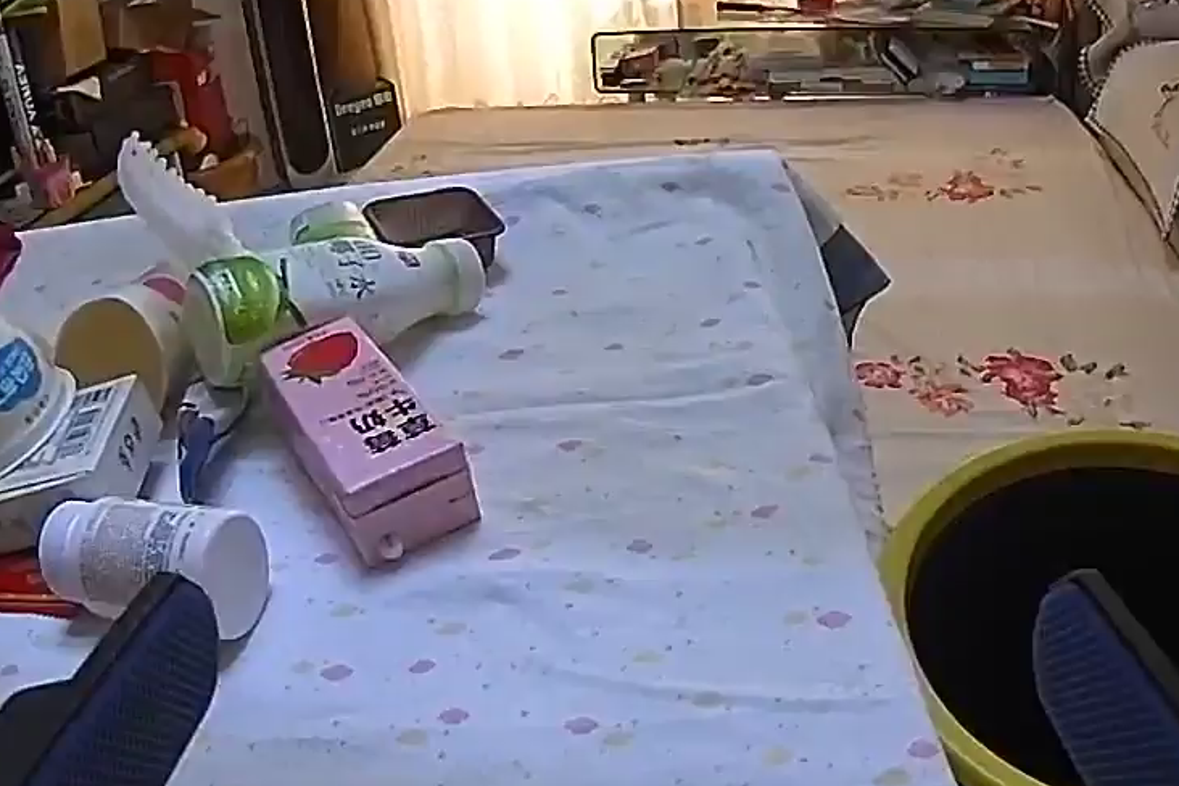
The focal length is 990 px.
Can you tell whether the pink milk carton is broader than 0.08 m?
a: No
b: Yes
a
